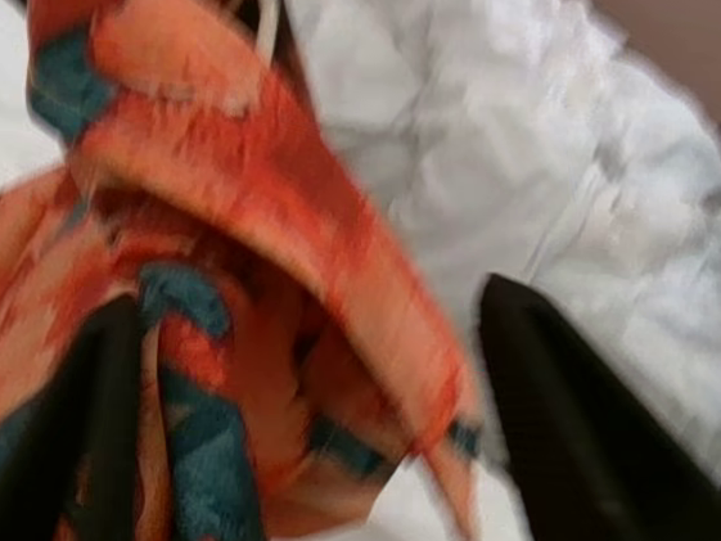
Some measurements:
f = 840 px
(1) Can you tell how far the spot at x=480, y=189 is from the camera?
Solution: 107.3 centimetres
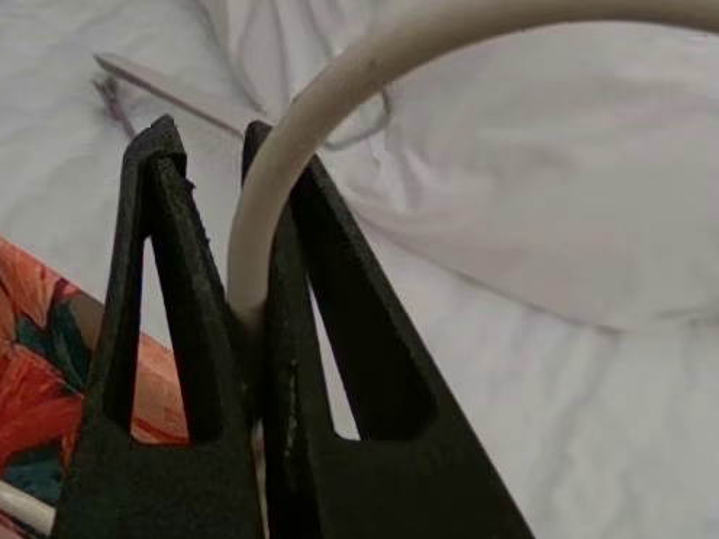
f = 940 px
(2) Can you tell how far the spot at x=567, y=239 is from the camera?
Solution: 85.7 centimetres
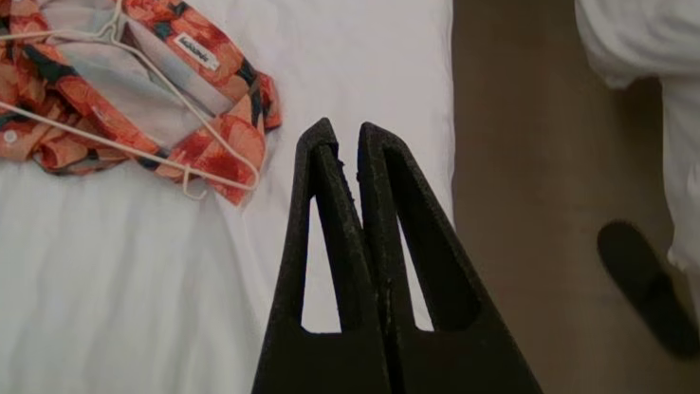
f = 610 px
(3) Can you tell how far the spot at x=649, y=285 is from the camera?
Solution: 123.5 centimetres
